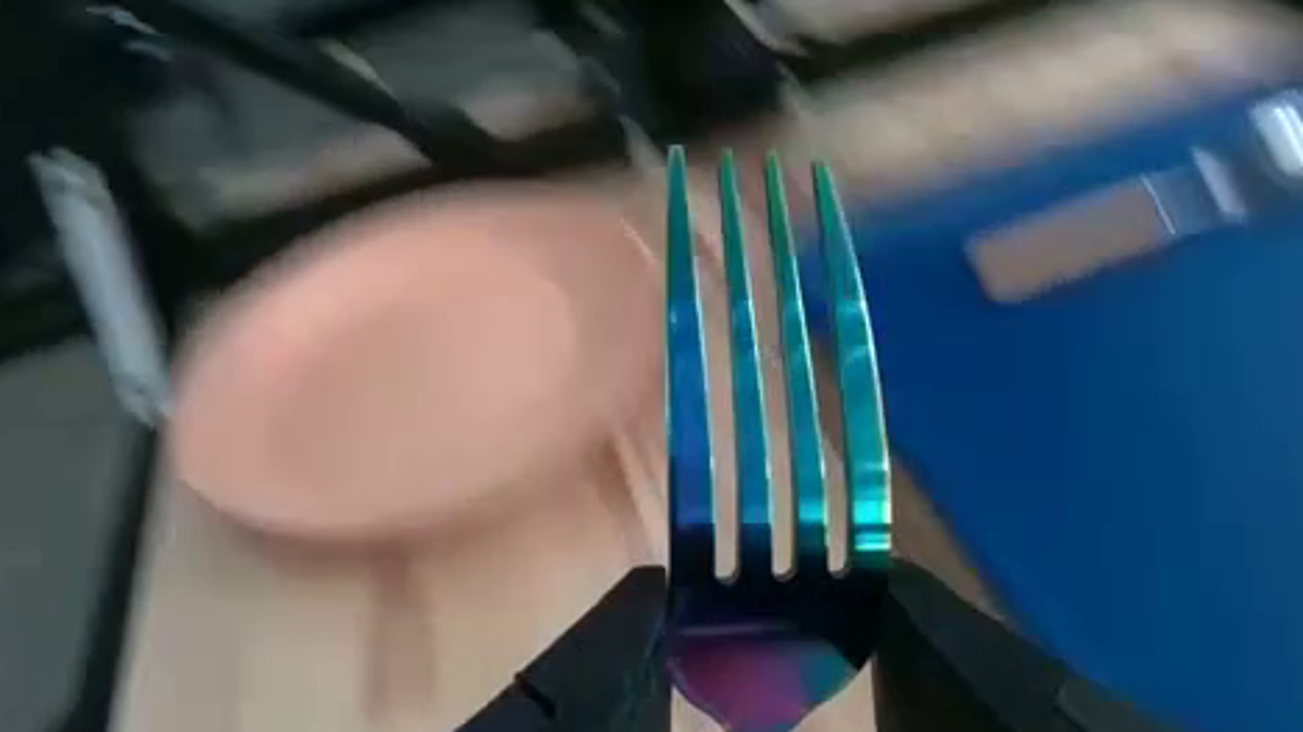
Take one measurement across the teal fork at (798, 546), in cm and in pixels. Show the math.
True span ~ 2.5 cm
Edges: (669, 546), (889, 546)
Span in pixels = 889 - 669 = 220 px
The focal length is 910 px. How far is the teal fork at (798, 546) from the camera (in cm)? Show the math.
Distance = focal length * true span / span in pixels = 910 * 2.5 / 220 = 10.3 cm
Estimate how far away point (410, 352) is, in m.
0.488
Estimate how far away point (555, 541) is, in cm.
38.0
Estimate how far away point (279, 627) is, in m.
0.376
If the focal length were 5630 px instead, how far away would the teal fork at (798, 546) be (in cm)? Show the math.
Distance = focal length * true span / span in pixels = 5630 * 2.5 / 220 = 64.0 cm
